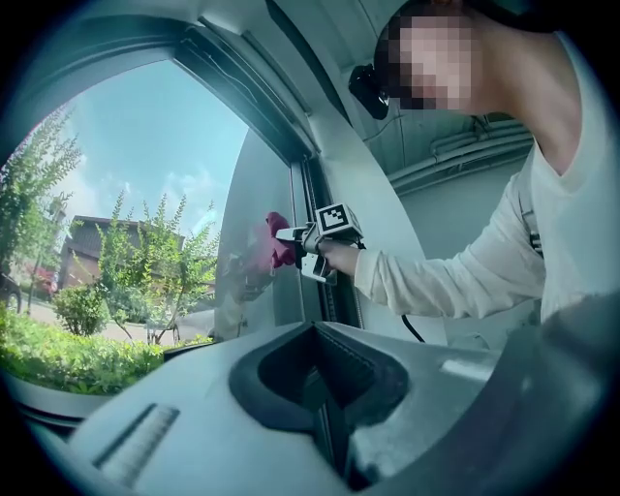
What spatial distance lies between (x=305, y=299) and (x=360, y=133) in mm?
1619

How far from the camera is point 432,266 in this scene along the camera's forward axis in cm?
23.3

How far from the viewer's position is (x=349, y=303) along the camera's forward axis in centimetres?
39.1

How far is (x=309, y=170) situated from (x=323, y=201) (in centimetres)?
17.0

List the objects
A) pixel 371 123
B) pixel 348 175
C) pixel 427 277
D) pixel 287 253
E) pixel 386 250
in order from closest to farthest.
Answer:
pixel 427 277, pixel 287 253, pixel 386 250, pixel 348 175, pixel 371 123

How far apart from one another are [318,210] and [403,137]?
6.767ft

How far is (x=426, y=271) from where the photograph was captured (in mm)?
231

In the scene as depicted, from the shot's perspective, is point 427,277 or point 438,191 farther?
point 438,191

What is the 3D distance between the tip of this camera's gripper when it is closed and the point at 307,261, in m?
0.199

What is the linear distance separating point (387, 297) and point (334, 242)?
0.151 metres

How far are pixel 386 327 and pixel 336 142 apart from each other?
32.43 inches

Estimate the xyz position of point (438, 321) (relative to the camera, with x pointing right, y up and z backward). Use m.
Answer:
(0.324, -0.187, -0.279)

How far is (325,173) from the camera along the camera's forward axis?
0.617m

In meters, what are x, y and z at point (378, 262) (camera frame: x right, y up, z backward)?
(0.127, -0.027, -0.260)

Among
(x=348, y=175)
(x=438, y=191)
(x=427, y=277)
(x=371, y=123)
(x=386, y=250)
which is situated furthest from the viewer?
(x=438, y=191)

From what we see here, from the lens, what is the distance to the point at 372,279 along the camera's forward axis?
0.853ft

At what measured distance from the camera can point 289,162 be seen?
0.645m

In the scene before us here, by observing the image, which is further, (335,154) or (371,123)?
(371,123)

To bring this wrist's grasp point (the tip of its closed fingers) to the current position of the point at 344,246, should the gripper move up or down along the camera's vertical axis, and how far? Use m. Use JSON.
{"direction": "up", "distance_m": 0.056}

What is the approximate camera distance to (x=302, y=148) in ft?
1.914

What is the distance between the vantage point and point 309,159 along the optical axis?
2.034 feet

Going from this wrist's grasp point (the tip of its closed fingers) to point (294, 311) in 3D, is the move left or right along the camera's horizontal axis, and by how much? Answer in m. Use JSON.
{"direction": "left", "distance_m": 0.055}

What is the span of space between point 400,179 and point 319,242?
1.936 m

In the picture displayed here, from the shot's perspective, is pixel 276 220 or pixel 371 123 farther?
pixel 371 123

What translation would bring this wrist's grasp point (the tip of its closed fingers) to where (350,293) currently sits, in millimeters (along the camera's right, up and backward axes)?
(105, -76, -292)

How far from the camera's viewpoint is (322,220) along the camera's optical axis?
0.947ft

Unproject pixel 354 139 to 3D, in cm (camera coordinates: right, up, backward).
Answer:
(20.8, 52.2, -59.6)
